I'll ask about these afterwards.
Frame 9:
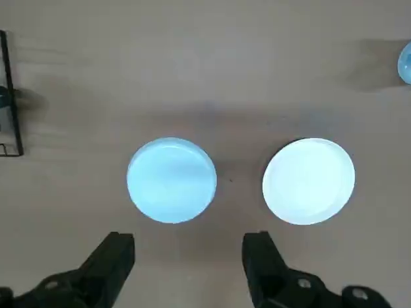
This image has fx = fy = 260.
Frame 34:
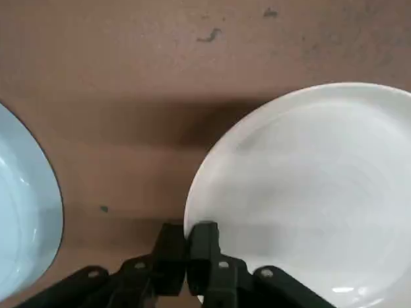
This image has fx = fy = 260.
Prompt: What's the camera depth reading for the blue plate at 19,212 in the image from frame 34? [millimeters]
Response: 158 mm

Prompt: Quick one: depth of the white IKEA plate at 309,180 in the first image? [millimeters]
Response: 522 mm

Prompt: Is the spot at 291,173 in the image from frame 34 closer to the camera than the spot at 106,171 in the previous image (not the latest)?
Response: yes

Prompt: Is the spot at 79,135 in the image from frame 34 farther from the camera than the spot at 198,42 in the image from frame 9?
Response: no

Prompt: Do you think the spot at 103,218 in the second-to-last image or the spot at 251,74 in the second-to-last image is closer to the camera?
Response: the spot at 251,74 in the second-to-last image

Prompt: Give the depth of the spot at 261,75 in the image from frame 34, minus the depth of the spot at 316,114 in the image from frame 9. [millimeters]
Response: -340 mm

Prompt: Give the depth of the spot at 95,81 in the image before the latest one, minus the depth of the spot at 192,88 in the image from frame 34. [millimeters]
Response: 319 mm

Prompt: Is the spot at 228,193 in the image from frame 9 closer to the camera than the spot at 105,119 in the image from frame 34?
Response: no

